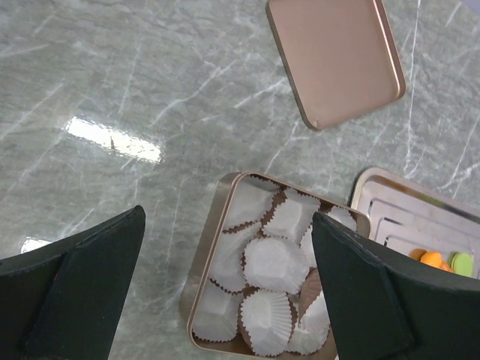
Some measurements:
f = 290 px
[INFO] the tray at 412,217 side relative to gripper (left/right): right
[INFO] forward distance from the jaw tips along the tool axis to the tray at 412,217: 6.6 inches
